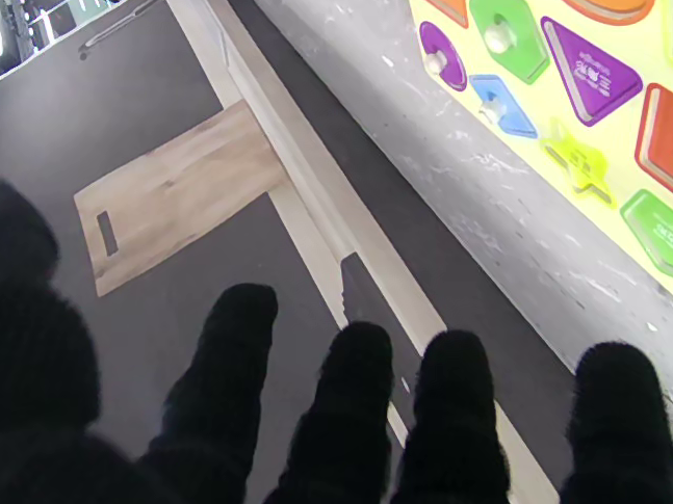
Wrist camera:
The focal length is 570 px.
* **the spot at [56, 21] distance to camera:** 325 cm.
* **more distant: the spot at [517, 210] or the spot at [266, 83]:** The spot at [266, 83].
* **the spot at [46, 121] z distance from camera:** 96 cm.
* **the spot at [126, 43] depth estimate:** 102 cm.
